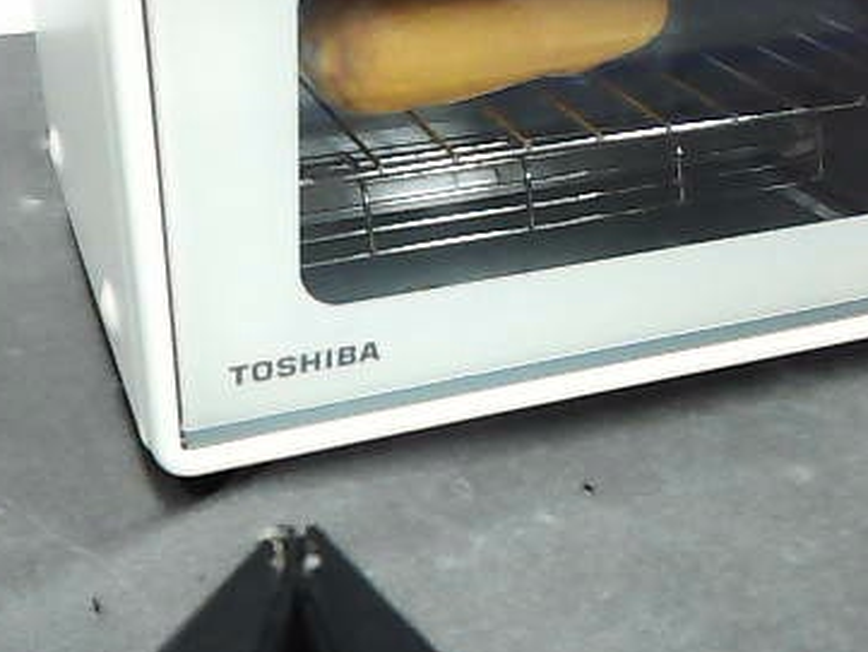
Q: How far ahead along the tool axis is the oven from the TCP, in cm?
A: 19.7 cm from the fingertips.
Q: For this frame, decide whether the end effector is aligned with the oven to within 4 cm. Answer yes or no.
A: no
